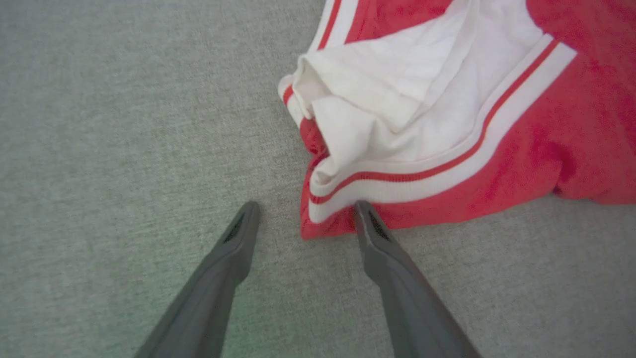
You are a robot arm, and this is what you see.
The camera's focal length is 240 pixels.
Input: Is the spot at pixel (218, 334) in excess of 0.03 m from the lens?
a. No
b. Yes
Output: b
